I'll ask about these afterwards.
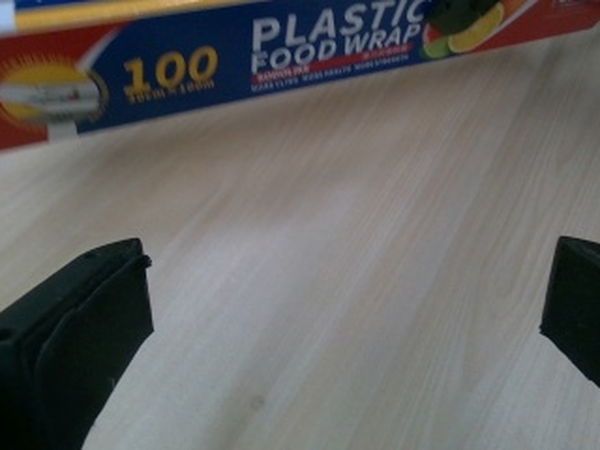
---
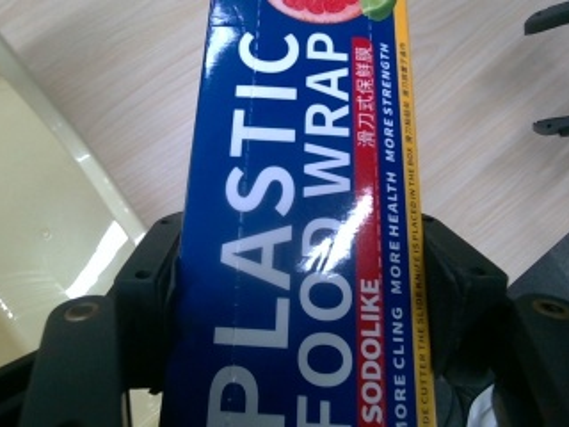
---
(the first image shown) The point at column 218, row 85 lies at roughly 0.186m from the camera.
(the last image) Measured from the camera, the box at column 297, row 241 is 0.087m away.
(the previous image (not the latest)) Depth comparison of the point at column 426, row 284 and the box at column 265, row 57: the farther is the point at column 426, row 284.
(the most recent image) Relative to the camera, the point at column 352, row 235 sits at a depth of 0.088m.
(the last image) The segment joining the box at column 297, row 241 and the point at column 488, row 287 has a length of 0.038m.
